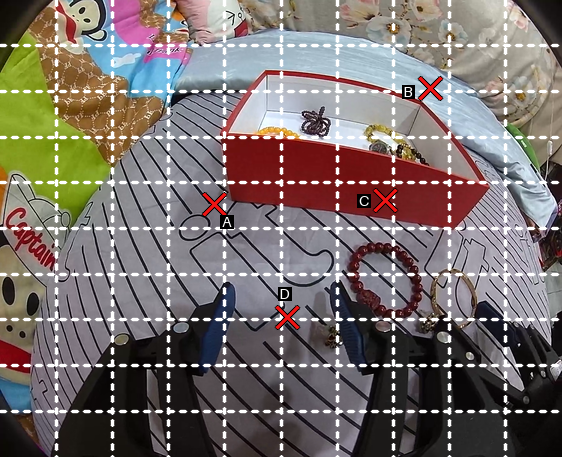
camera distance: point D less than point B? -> yes
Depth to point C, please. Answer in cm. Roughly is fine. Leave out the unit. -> 16
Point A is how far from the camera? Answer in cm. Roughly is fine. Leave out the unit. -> 18
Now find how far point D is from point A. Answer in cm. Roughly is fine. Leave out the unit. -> 11
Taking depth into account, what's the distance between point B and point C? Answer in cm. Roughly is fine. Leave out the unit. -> 59
